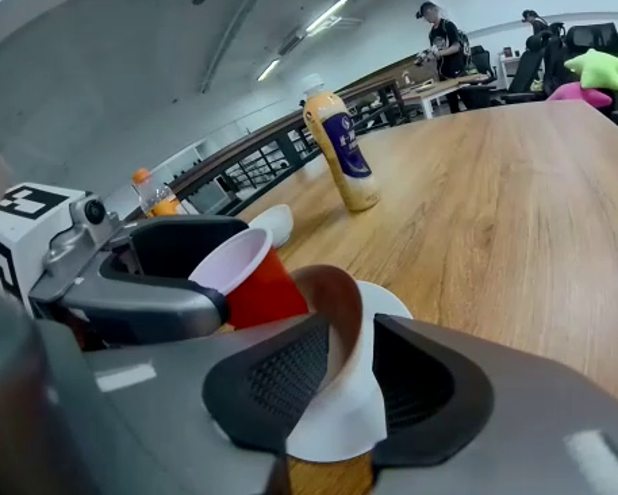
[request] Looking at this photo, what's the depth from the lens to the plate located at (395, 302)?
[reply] approx. 16.2 centimeters
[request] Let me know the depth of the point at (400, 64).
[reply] approx. 357.3 centimeters
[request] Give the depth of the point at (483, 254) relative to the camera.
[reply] approx. 15.1 centimeters
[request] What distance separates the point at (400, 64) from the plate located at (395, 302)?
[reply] approx. 615.9 centimeters
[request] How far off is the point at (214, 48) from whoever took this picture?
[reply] approx. 322.6 centimeters
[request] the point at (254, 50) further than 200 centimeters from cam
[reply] yes
